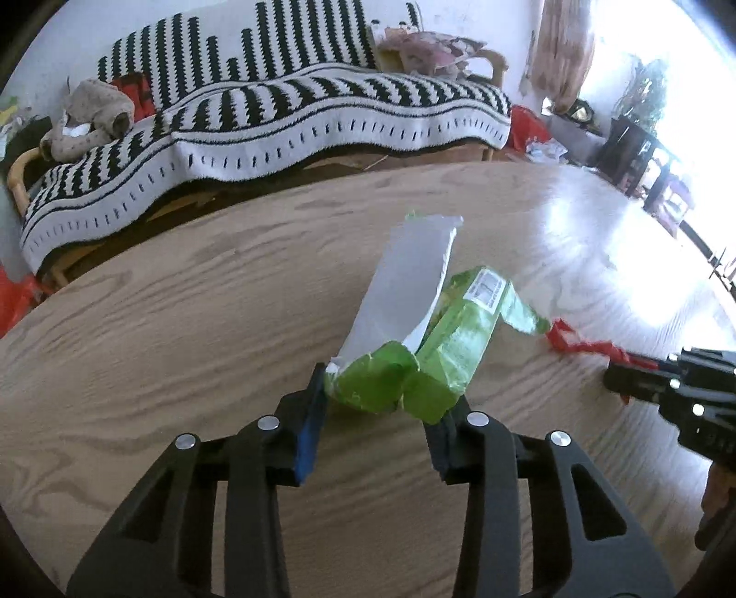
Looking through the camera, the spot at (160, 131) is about 42.4 centimetres away.
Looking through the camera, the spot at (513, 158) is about 153.0 centimetres away.
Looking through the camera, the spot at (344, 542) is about 8.3 centimetres away.
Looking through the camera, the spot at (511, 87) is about 143.1 centimetres away.
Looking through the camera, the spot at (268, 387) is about 12.7 centimetres away.
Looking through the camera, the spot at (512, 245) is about 20.4 centimetres away.
